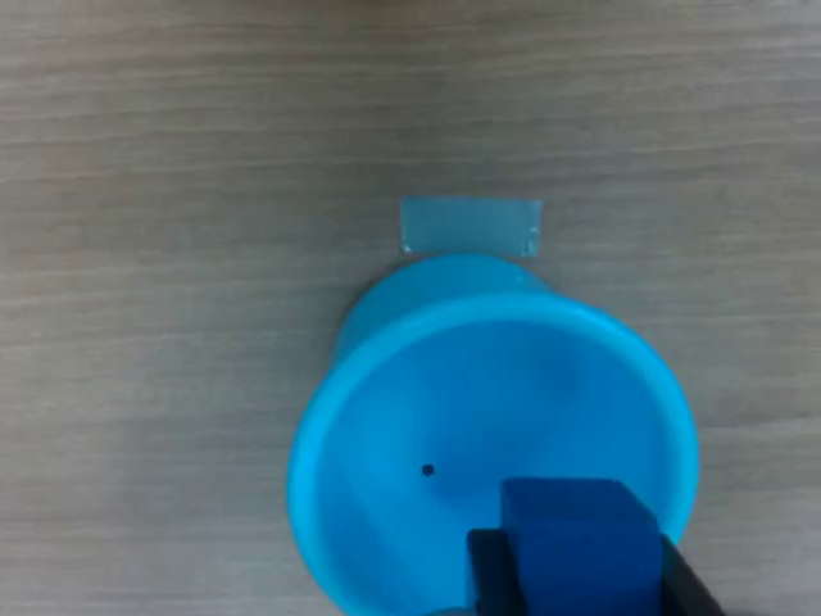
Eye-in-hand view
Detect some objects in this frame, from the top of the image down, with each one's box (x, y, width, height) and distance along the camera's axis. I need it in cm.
1. blue tape piece: [400, 196, 141, 61]; 24.4 cm
2. blue plastic cup: [287, 255, 411, 361]; 25.7 cm

